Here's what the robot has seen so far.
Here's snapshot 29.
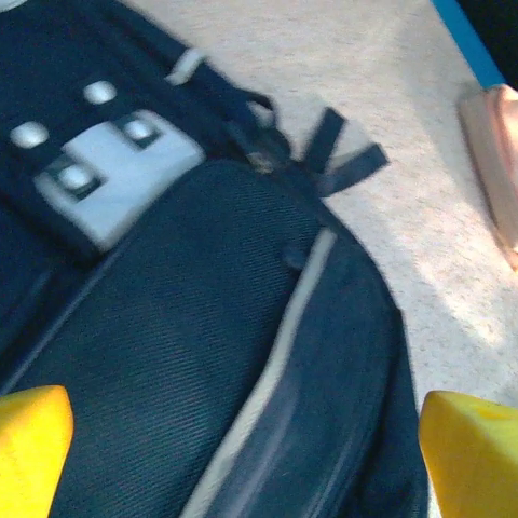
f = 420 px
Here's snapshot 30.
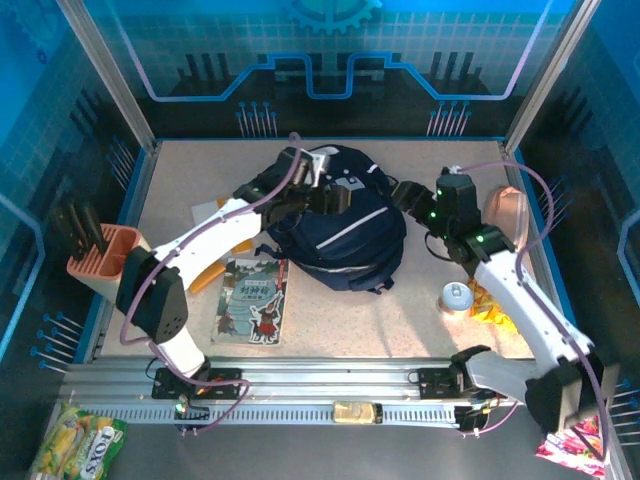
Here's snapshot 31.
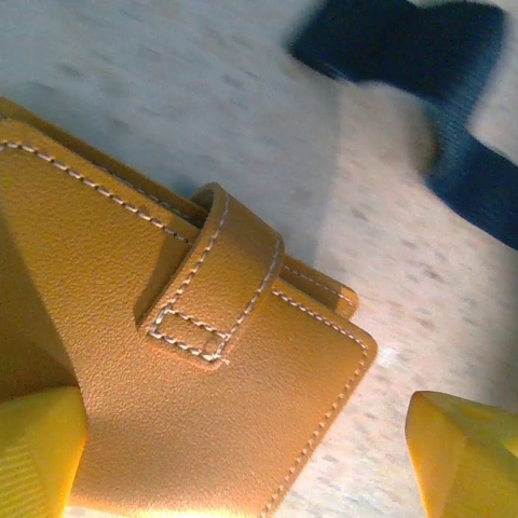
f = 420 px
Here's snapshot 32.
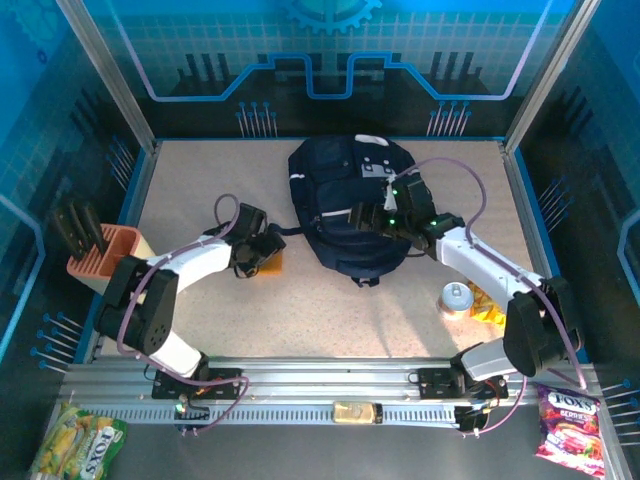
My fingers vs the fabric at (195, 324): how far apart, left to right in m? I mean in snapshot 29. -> left: 0.025 m
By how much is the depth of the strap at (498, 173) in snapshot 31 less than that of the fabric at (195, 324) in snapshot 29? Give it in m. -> 0.073 m
